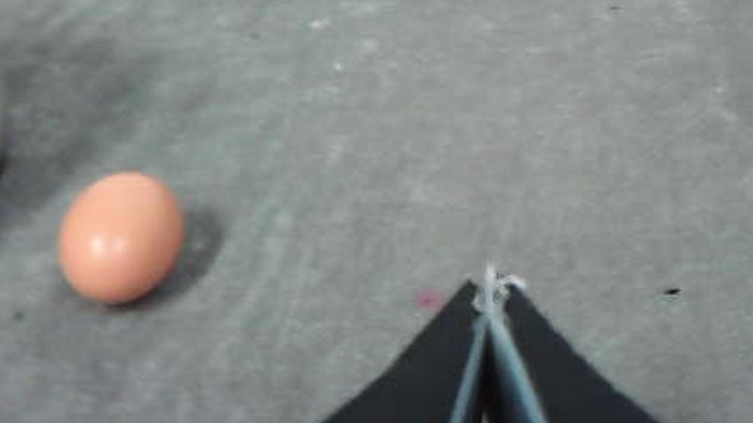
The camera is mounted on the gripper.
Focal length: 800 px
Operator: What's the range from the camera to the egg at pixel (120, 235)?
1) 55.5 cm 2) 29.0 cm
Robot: 2) 29.0 cm
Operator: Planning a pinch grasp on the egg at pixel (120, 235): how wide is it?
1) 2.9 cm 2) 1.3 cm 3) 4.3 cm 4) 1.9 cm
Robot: 3) 4.3 cm
